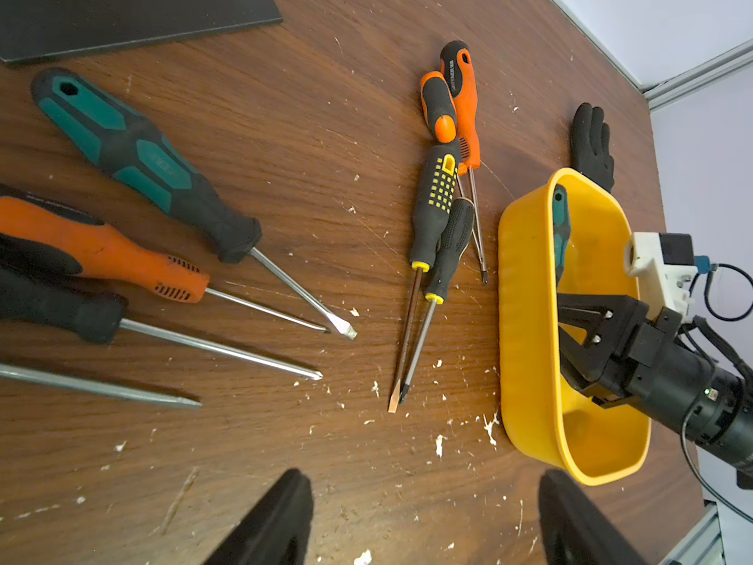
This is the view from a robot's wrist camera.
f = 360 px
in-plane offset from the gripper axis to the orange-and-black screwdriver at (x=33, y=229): left: 14.6cm, then up: 4.0cm
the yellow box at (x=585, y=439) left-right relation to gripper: right
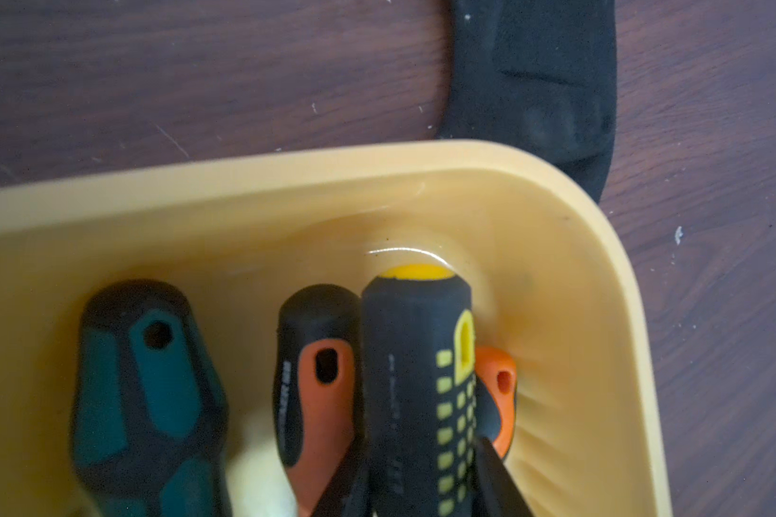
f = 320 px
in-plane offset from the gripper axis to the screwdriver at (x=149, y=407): left: 6.3cm, then up: 2.6cm
